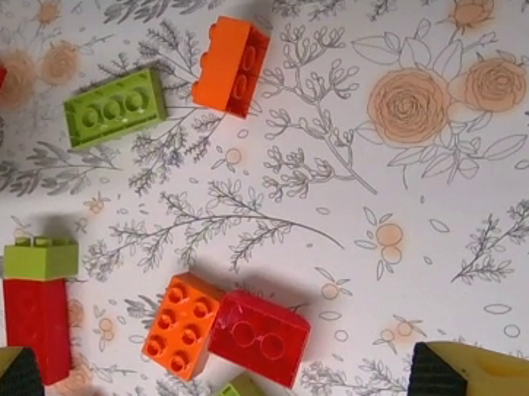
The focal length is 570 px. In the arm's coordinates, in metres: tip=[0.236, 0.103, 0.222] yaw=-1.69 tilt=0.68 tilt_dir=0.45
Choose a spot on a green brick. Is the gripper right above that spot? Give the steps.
Green brick: at (124, 105)
Where the gripper would land: (393, 268)
Offset right in the image ≈ -0.147 m
Offset up in the image ≈ 0.094 m
Image right, in the arm's axes = (cos(yaw), sin(yaw)) = (cos(-1.69), sin(-1.69)) = (-0.119, -0.993)
Image up, in the arm's axes = (-sin(yaw), cos(yaw)) = (0.993, -0.119)
Move = offset right × image right + offset up × image up = -0.147 × (-0.119, -0.993) + 0.094 × (0.993, -0.119) = (0.111, 0.135) m
Goal = tip + move = (0.236, 0.103) + (0.111, 0.135) = (0.347, 0.238) m
Distance to move = √(0.111² + 0.135²) = 0.175 m
Lined up (within 0.02 m)? 0.175 ≥ 0.02, so no
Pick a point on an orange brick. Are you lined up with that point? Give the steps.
Orange brick: at (177, 336)
Where the gripper would land: (393, 268)
Offset right in the image ≈ -0.113 m
Offset up in the image ≈ -0.036 m
Image right, in the arm's axes = (cos(yaw), sin(yaw)) = (cos(-1.69), sin(-1.69)) = (-0.119, -0.993)
Image up, in the arm's axes = (-sin(yaw), cos(yaw)) = (0.993, -0.119)
Move = offset right × image right + offset up × image up = -0.113 × (-0.119, -0.993) + (-0.036) × (0.993, -0.119) = (-0.022, 0.116) m
Goal = tip + move = (0.236, 0.103) + (-0.022, 0.116) = (0.214, 0.219) m
Distance to move = √((-0.022)² + 0.116²) = 0.118 m
Lined up (within 0.02 m)? 0.118 ≥ 0.02, so no
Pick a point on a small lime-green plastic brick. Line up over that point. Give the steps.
Small lime-green plastic brick: at (44, 259)
Where the gripper would land: (393, 268)
Offset right in the image ≈ -0.191 m
Offset up in the image ≈ 0.005 m
Image right, in the arm's axes = (cos(yaw), sin(yaw)) = (cos(-1.69), sin(-1.69)) = (-0.119, -0.993)
Image up, in the arm's axes = (-sin(yaw), cos(yaw)) = (0.993, -0.119)
Move = offset right × image right + offset up × image up = -0.191 × (-0.119, -0.993) + 0.005 × (0.993, -0.119) = (0.028, 0.189) m
Goal = tip + move = (0.236, 0.103) + (0.028, 0.189) = (0.264, 0.292) m
Distance to move = √(0.028² + 0.189²) = 0.191 m
Lined up before the move (within 0.02 m)? 0.191 ≥ 0.02, so no
